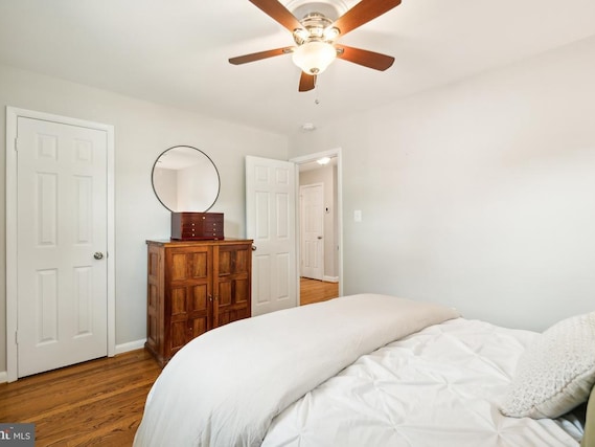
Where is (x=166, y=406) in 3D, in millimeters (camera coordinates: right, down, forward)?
(-494, 691, 1145)

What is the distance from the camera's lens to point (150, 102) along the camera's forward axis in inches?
116

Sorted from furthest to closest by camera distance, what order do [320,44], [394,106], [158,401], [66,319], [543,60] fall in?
[394,106]
[66,319]
[543,60]
[320,44]
[158,401]

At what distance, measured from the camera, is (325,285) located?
18.7ft

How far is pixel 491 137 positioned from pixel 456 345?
1.77 m

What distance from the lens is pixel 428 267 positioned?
2.71 meters

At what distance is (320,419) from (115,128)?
292cm

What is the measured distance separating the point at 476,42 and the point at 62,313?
12.1ft

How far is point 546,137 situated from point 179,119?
3.15 meters

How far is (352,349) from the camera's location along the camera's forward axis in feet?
4.02

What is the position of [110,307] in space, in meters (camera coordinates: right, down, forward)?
(-1.67, 0.75, 2.70)

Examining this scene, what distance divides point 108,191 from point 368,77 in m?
2.44

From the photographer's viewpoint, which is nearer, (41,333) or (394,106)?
(41,333)

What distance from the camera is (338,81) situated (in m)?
2.53

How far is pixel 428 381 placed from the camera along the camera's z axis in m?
1.03

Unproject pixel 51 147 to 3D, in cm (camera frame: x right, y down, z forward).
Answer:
(-197, -61, 243)

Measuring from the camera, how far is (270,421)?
2.89 ft

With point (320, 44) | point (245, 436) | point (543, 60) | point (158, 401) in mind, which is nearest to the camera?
point (245, 436)

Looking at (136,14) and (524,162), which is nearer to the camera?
(136,14)

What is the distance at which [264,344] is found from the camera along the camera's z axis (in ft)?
4.02

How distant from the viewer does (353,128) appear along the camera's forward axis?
10.9 ft

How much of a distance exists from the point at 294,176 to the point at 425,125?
1.75m

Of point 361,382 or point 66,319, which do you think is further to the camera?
point 66,319
